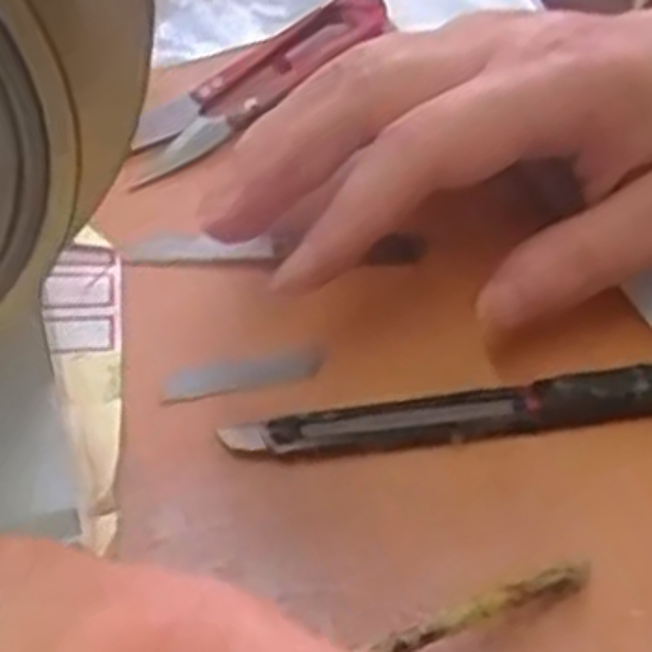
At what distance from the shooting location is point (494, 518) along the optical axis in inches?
11.00

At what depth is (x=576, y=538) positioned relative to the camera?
277mm

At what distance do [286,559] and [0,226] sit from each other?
13.8cm

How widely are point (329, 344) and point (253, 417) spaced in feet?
0.10

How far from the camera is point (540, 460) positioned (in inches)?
11.47

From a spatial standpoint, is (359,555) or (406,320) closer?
(359,555)

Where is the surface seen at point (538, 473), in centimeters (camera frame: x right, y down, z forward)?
(5.2, 3.6, 28.9)

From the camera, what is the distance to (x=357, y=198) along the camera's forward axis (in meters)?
0.28

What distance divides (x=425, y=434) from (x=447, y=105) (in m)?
0.08

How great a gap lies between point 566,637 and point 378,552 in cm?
4.6

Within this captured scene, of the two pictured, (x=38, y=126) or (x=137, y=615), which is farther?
(x=38, y=126)

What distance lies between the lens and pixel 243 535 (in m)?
0.27

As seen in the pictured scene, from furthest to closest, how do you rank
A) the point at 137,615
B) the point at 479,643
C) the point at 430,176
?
the point at 430,176 > the point at 479,643 > the point at 137,615

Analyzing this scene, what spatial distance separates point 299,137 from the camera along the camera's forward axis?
0.29 m

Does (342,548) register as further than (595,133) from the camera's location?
No

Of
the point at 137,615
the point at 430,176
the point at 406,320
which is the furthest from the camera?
the point at 406,320

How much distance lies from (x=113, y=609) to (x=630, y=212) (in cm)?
24.3

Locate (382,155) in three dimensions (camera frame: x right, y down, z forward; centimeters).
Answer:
(1.3, -3.9, 28.5)

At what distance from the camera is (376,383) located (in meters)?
0.31

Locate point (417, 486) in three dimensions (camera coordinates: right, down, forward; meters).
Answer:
(0.022, 0.039, 0.284)

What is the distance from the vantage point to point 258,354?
0.31 m

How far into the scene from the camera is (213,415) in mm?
293
